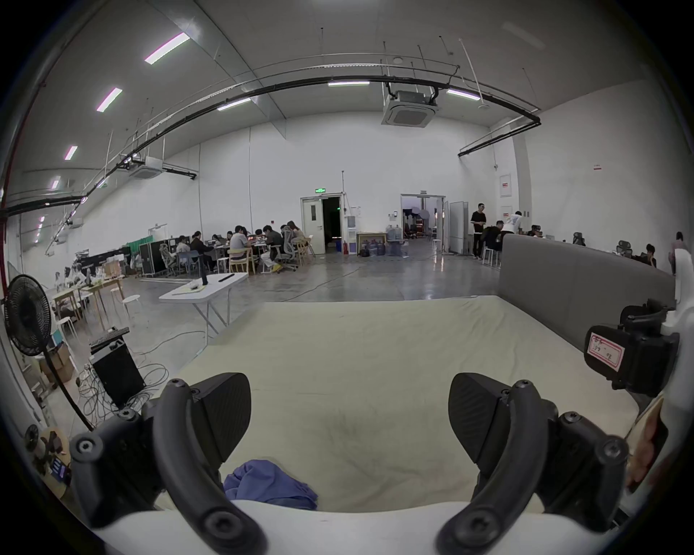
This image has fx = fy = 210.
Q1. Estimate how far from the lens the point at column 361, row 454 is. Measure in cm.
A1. 42.4 cm

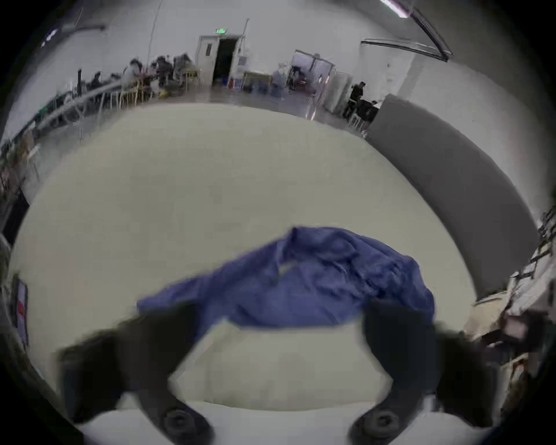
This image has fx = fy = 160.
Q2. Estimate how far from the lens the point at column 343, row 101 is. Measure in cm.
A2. 498.2 cm

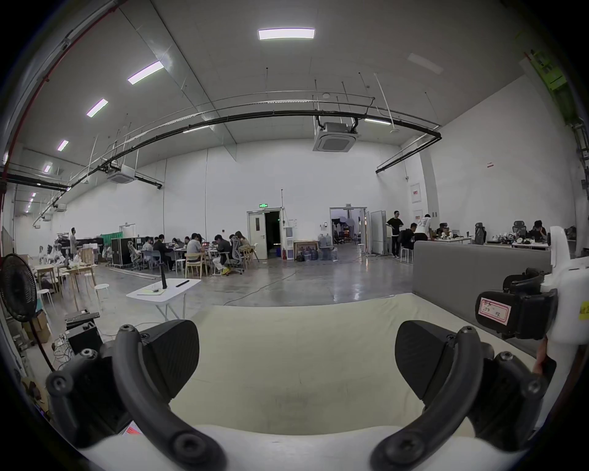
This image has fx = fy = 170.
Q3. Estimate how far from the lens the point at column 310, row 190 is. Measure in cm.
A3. 734.0 cm

